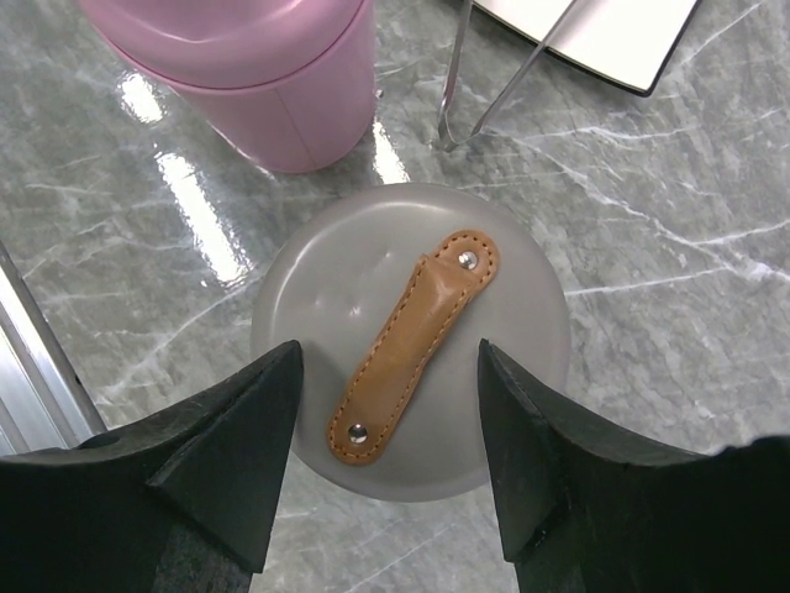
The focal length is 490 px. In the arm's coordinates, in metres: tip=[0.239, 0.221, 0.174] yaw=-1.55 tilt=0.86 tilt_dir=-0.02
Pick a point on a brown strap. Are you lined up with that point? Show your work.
Brown strap: pixel (448, 278)
Where the gripper would land, going straight down: (386, 354)
Gap right in the picture ≈ 0.018 m
Gap up in the picture ≈ 0.024 m
Picture right, in the arm's axes = (cos(yaw), sin(yaw)) = (cos(-1.55), sin(-1.55)) = (0.021, -1.000)
Picture up, in the arm's axes = (-sin(yaw), cos(yaw)) = (1.000, 0.021)
Move = gap right × picture right + gap up × picture up = 0.018 × (0.021, -1.000) + 0.024 × (1.000, 0.021) = (0.024, -0.017) m
Goal = tip + move = (0.239, 0.221) + (0.024, -0.017) = (0.263, 0.204) m
Length of the move = √(0.024² + (-0.017)²) = 0.029 m
Lined up (within 0.02 m)? 0.029 ≥ 0.02, so no
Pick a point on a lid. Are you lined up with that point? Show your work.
Lid: pixel (336, 283)
Where the gripper would land, going straight down: (386, 354)
Gap right in the picture ≈ -0.016 m
Gap up in the picture ≈ 0.021 m
Picture right, in the arm's axes = (cos(yaw), sin(yaw)) = (cos(-1.55), sin(-1.55)) = (0.021, -1.000)
Picture up, in the arm's axes = (-sin(yaw), cos(yaw)) = (1.000, 0.021)
Move = gap right × picture right + gap up × picture up = -0.016 × (0.021, -1.000) + 0.021 × (1.000, 0.021) = (0.021, 0.016) m
Goal = tip + move = (0.239, 0.221) + (0.021, 0.016) = (0.260, 0.237) m
Length of the move = √(0.021² + 0.016²) = 0.026 m
Lined up (within 0.02 m)? 0.026 ≥ 0.02, so no
